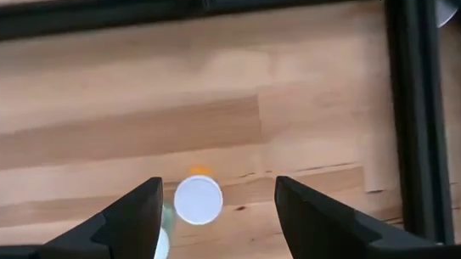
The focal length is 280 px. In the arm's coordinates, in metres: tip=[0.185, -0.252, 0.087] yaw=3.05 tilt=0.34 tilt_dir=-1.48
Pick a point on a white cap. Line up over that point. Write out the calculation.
White cap: at (197, 196)
Where the gripper would land: (219, 160)
Error right in the picture ≈ -0.013 m
Error up in the picture ≈ -0.013 m
Picture right, in the arm's axes = (cos(yaw), sin(yaw)) = (cos(3.05), sin(3.05)) = (-0.996, 0.091)
Picture up, in the arm's axes = (-sin(yaw), cos(yaw)) = (-0.091, -0.996)
Move = error right * picture right + error up * picture up = -0.013 * (-0.996, 0.091) + (-0.013) * (-0.091, -0.996) = (0.014, 0.012) m
Goal = tip + move = (0.185, -0.252) + (0.014, 0.012) = (0.199, -0.240) m
Length of the move = sqrt(0.014^2 + 0.012^2) = 0.018 m
Lined up to begin with (within 0.02 m)? 0.018 < 0.02, so yes
